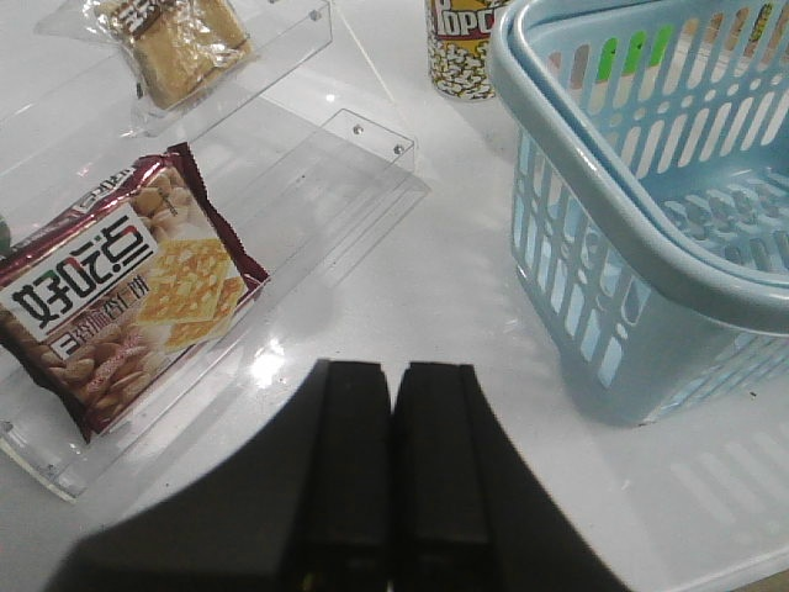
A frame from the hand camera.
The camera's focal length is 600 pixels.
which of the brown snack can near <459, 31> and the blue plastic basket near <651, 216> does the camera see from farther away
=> The farther one is the brown snack can.
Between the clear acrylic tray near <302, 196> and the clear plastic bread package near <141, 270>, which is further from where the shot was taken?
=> Probably the clear acrylic tray.
